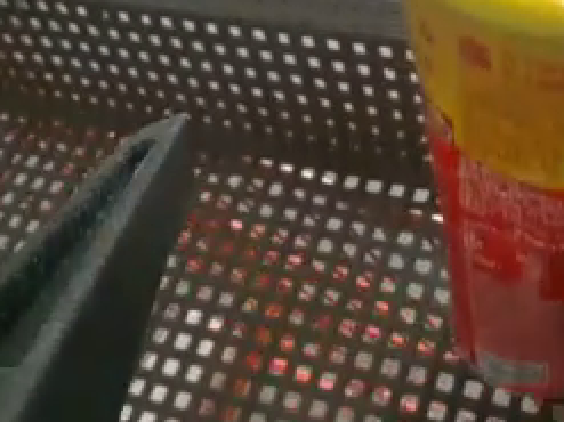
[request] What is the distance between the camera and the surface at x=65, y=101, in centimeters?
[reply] 38.1 centimeters
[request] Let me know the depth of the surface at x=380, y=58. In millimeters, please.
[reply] 276 millimeters
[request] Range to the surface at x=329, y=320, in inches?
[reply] 12.2 inches
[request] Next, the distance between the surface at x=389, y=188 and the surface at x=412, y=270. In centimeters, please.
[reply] 4.1 centimeters
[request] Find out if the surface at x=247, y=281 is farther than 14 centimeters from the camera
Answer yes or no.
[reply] yes
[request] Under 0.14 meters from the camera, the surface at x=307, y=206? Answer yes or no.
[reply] no
